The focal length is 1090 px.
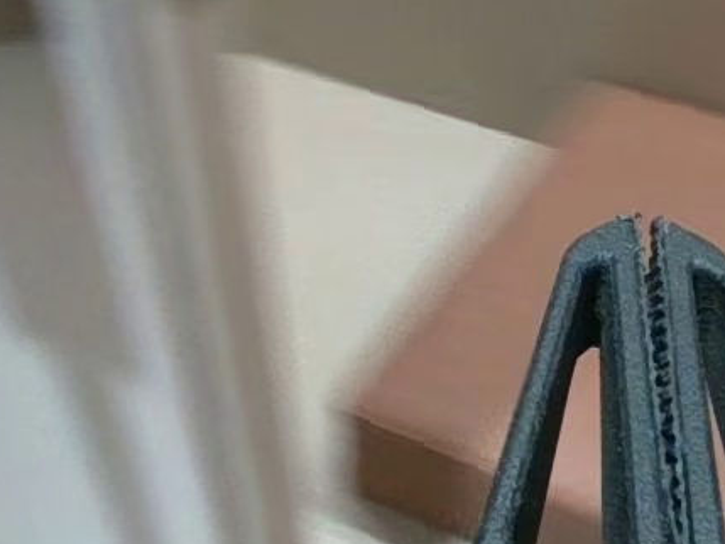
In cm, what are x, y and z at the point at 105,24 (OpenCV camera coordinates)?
(-7.9, -7.8, 36.6)

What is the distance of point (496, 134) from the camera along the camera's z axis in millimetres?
1031

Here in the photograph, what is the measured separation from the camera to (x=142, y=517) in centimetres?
56.2

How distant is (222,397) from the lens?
0.478m

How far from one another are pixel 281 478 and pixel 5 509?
18.2cm

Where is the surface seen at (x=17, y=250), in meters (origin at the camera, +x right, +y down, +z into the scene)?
(-0.136, -0.008, 0.467)

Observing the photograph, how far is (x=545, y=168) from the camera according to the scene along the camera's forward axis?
85.0 cm

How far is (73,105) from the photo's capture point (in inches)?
15.51

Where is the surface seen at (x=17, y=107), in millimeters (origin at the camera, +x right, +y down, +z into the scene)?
(-119, -57, 410)

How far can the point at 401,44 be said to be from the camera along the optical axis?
1.057 m

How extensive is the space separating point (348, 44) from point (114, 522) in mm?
630

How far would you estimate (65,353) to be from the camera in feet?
1.643

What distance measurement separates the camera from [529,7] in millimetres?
953

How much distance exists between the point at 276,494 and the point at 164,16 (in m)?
0.261

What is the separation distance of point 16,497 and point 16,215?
22.7 cm

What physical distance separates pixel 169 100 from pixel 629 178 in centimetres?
52.0

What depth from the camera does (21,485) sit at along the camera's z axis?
607 millimetres
